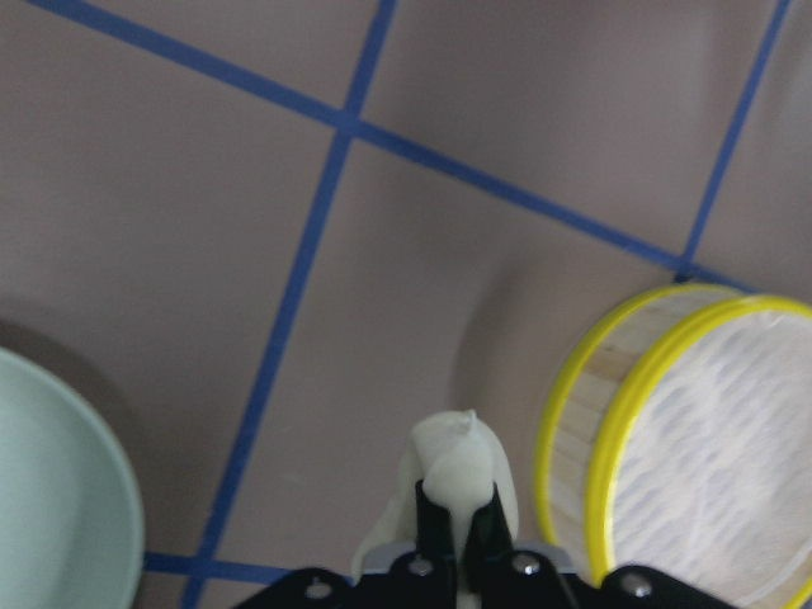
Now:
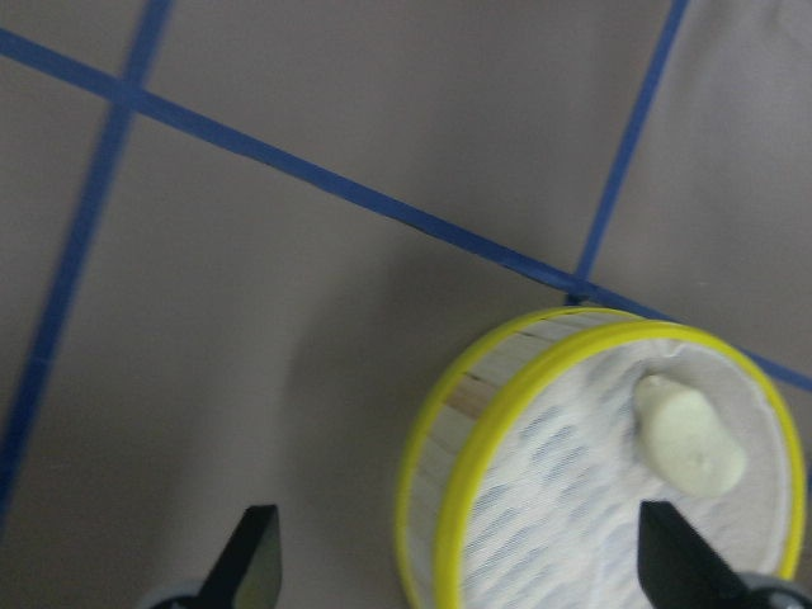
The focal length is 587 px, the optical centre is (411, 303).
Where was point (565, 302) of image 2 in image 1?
[674, 281]
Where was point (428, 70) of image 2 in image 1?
[572, 86]
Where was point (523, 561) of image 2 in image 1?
[642, 498]
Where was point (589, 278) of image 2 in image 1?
[693, 260]
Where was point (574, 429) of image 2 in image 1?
[685, 389]
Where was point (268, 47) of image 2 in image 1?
[449, 73]
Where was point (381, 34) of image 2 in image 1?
[536, 57]
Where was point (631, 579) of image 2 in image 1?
[724, 515]
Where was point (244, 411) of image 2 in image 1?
[424, 379]
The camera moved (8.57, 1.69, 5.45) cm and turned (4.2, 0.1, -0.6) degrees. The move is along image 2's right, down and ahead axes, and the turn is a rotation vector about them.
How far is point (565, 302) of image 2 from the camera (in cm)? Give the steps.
Same point in image 1: (674, 281)
Lens distortion: small
Without the rotation = (674, 281) rotated by (-4.2, -0.1, 0.6) degrees = (673, 327)
Parallax in x = 673 - 565 = 108 px
Pixels from centre = 673 - 411 = 262 px
Depth = (focal length * move right - pixels from centre * move ahead) / parallax = (587 * 8.57 - 262 * 5.45) / 108 = (5030.59 - 1427.9) / 108 = 3602.69 / 108 = 33.4 cm
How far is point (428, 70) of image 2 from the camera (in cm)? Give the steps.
Same point in image 1: (572, 86)
Lens distortion: small
Without the rotation = (572, 86) rotated by (-4.2, -0.1, 0.6) degrees = (569, 135)
Parallax in x = 569 - 428 = 141 px
Pixels from centre = 569 - 411 = 158 px
Depth = (focal length * move right - pixels from centre * move ahead) / parallax = (587 * 8.57 - 158 * 5.45) / 141 = (5030.59 - 861.1) / 141 = 4169.49 / 141 = 29.6 cm
